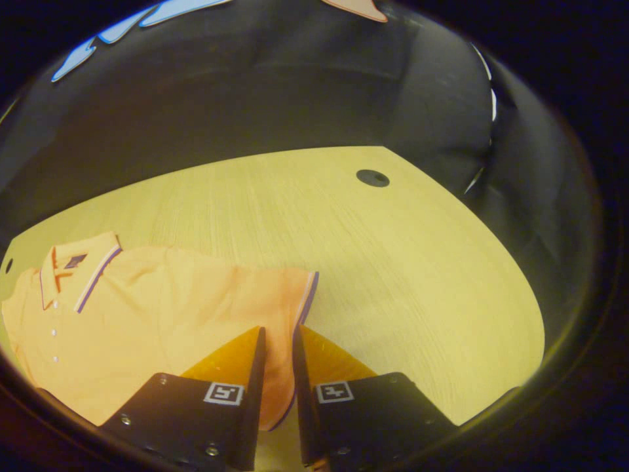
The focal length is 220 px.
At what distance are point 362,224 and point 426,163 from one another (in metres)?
0.342

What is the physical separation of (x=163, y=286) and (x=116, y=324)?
0.220 ft

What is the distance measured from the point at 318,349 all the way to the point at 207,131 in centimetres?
35.2

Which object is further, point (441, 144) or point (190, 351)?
point (441, 144)

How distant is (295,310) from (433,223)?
206 millimetres

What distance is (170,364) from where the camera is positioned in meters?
0.099

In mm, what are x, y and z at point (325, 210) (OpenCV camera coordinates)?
(13, -33, 235)

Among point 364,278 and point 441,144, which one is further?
point 441,144

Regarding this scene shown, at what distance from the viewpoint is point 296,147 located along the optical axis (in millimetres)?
364

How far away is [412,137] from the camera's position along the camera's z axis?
38.3cm

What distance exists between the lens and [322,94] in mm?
283

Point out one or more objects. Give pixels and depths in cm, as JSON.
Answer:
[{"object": "orange polo shirt", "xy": [153, 314], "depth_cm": 12.4}, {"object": "pale wooden table", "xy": [369, 262], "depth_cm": 18.5}]

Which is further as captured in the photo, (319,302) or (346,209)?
(346,209)

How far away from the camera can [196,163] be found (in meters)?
0.304

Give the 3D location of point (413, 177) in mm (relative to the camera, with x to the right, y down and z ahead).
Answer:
(176, -114, 324)

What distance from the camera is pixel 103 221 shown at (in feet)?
0.632

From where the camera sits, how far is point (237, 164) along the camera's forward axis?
1.032 feet

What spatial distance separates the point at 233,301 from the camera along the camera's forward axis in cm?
14.7
